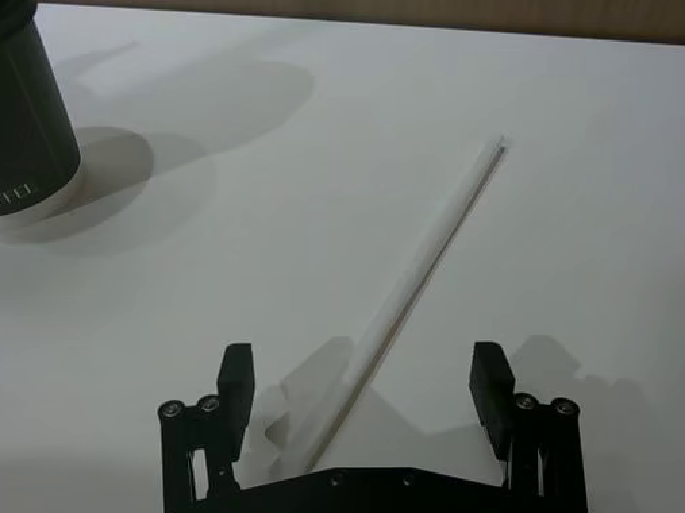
[request] Is the point at (603,220) nearer to the camera than the point at (669,394), or the other way round?
[reply] point at (669,394)
[request] which of the point at (157,486) and the point at (582,342) does the camera see from farther away
[reply] point at (582,342)
[request] Can you measure the point at (603,220) to the point at (669,394)? (Unit: centimeters) Just the number.
[reply] 8.9
[request] Let me know the depth of the point at (223,311). (Unit: centimeters) Just the number.
[reply] 22.2
[request] Give me the depth of the point at (135,278). (Unit: centimeters) Just the number.
[reply] 23.7
[request] Find the real distance, not the image one, between the point at (223,311) and the point at (135,278). (Unit: centimeters) Just the number.
[reply] 4.8
